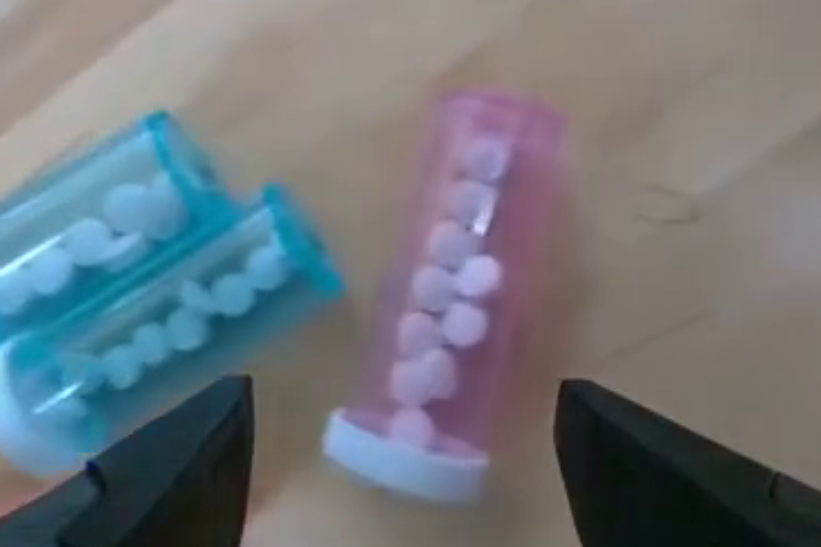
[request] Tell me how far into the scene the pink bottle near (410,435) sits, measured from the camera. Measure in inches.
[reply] 4.8in
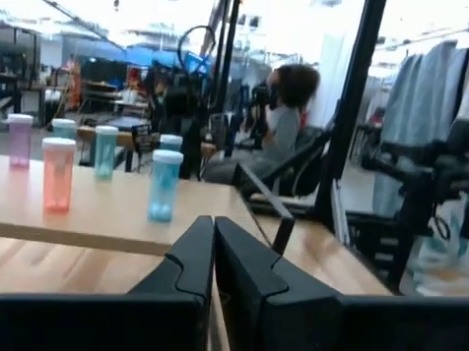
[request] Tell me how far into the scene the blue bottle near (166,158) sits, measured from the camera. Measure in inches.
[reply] 11.0in
